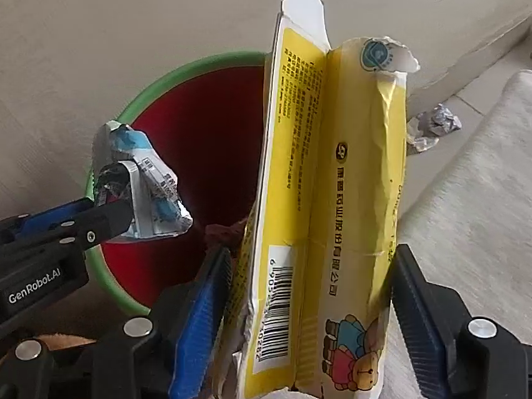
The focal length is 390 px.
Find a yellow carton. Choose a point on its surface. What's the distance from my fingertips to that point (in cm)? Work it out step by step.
Where the fingertips would meet: at (311, 266), depth ≈ 12.9 cm
Yellow carton: at (306, 318), depth ≈ 10.3 cm
Ahead = object depth − fingertip depth = 10.3 − 12.9 = -2.6 cm
Right of the fingertips ≈ -0.2 cm
Down from the fingertips ≈ 0.8 cm
Total distance = √(ahead² + right² + down²) = √((-2.6)² + (-0.2)² + 0.8²) = 2.7 cm
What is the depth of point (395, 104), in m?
0.103
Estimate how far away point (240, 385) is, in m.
0.087
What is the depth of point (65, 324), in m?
0.576
